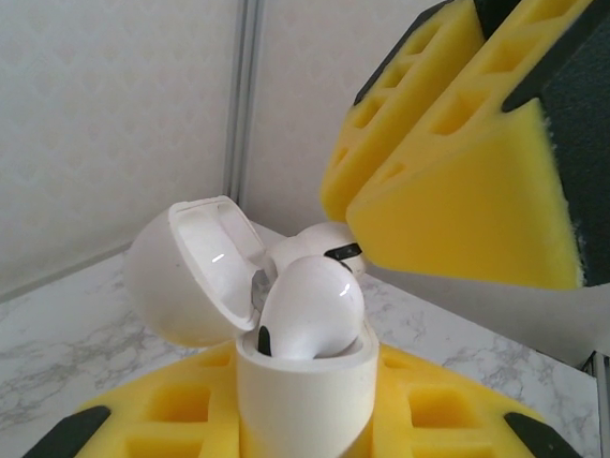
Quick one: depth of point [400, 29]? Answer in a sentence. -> Relative to the camera, point [400, 29] sits at a depth of 0.657 meters.
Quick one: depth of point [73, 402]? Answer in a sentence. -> Relative to the camera, point [73, 402] sits at a depth of 0.425 meters.
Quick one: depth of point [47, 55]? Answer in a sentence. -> Relative to the camera, point [47, 55] sits at a depth of 0.500 meters.
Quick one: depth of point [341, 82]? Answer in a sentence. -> Relative to the camera, point [341, 82] sits at a depth of 0.734 meters.
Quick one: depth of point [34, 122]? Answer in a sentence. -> Relative to the camera, point [34, 122] sits at a depth of 0.518 meters.
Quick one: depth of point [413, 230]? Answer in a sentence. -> Relative to the camera, point [413, 230] sits at a depth of 0.077 meters.
